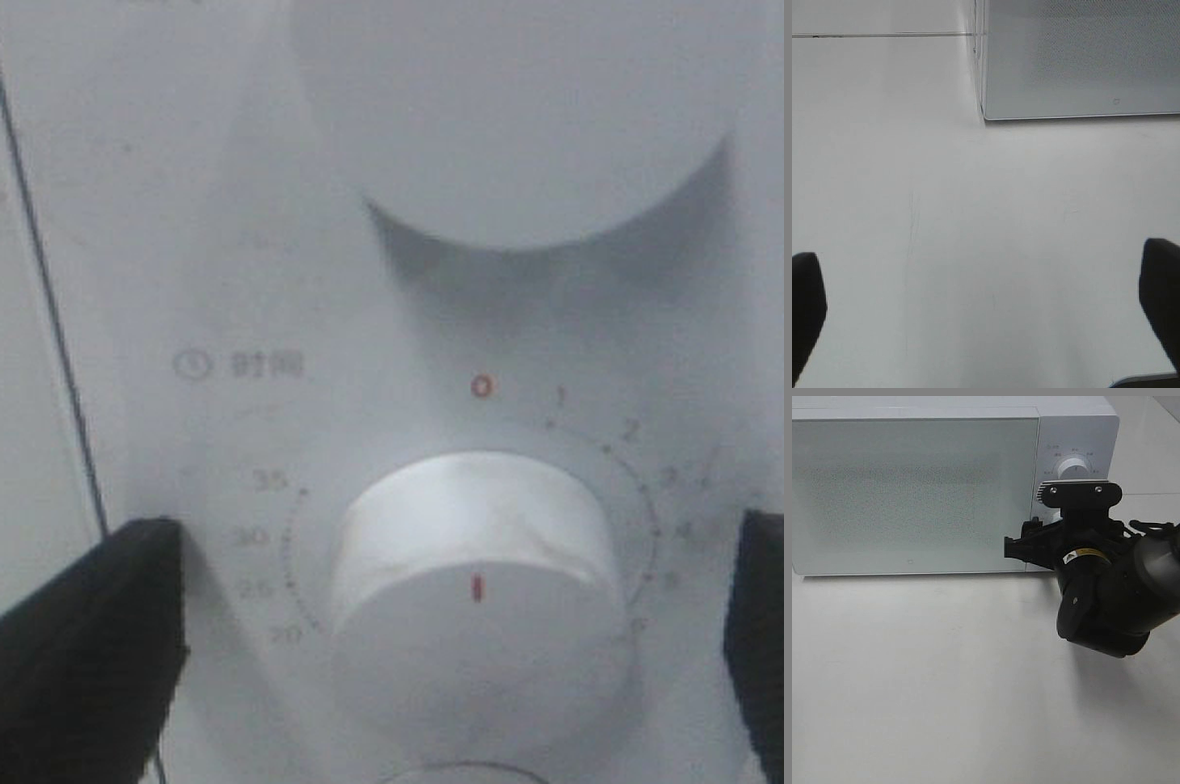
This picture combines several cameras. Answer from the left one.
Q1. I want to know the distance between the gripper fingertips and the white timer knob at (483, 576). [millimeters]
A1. About 14 mm.

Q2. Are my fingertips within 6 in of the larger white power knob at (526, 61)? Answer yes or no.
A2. Yes.

